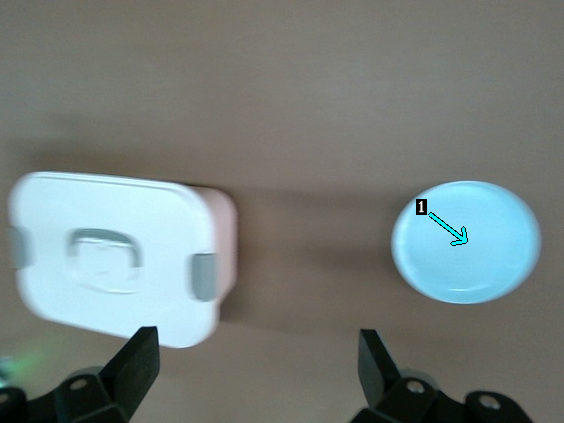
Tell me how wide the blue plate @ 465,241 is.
20.5 cm
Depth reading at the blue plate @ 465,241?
49.8 cm
